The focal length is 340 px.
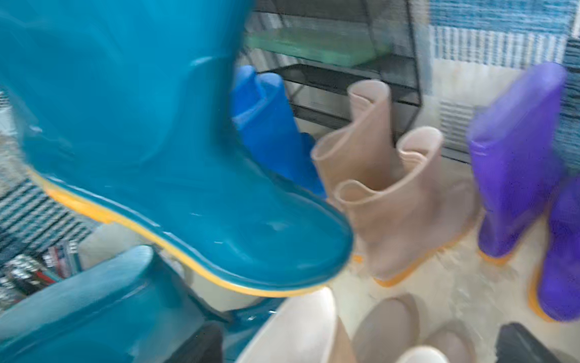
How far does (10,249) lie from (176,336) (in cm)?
36.9

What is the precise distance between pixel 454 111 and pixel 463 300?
0.346 metres

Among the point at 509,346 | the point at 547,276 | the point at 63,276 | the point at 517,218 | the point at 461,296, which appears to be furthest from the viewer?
the point at 63,276

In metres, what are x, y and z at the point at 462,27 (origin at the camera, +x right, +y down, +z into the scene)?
(0.292, -0.244, 0.516)

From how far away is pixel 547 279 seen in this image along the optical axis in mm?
402

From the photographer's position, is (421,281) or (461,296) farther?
(421,281)

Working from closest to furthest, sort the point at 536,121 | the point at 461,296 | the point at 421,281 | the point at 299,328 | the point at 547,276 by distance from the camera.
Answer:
the point at 299,328
the point at 536,121
the point at 547,276
the point at 461,296
the point at 421,281

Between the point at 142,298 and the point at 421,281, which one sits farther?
the point at 421,281

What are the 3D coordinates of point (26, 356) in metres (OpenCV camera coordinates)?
(-0.240, 0.152, 0.395)

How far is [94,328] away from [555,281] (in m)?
0.529

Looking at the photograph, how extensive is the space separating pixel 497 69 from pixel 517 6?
0.109m

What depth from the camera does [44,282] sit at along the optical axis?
62.0 cm

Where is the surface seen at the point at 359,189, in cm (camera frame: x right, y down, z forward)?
(7.9, 0.8, 36.7)

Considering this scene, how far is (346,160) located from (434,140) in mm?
112

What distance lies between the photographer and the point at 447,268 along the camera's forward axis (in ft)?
1.759

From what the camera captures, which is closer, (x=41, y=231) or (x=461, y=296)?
(x=461, y=296)

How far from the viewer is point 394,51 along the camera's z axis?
0.628 metres

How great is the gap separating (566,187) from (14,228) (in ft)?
2.921

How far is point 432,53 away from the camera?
589mm

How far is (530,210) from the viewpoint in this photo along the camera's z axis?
18.23 inches

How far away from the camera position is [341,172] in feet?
1.417

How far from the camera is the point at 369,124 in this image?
432mm

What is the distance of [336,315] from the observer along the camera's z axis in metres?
0.279
